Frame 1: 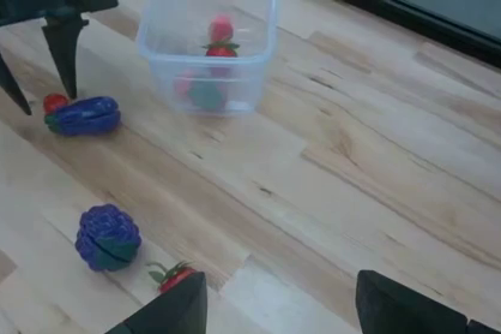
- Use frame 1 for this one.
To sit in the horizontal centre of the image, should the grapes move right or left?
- right
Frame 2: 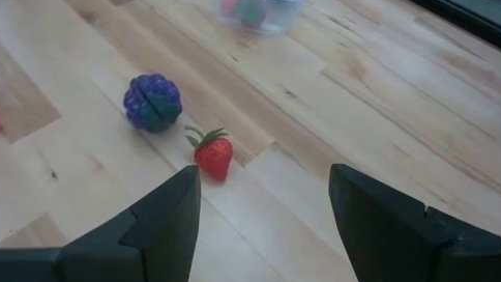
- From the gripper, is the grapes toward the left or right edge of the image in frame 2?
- left
